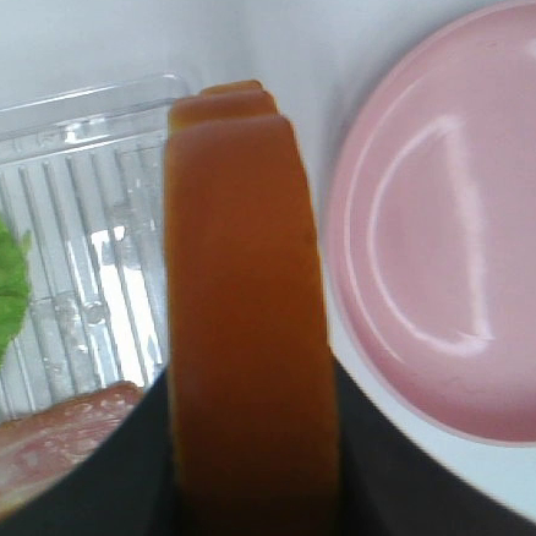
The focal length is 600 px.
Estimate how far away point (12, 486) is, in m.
0.279
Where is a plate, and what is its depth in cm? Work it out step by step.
Position in the image: (486, 213)
Edges: (484, 10), (484, 441)
Size in pixels = 441 − 10 = 431 px
Actual size ≈ 20.2 cm
Depth = focal length × actual size / size in pixels = 600 × 20.2 / 431 = 28.1 cm
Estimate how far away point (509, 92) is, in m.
0.300
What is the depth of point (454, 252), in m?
0.306
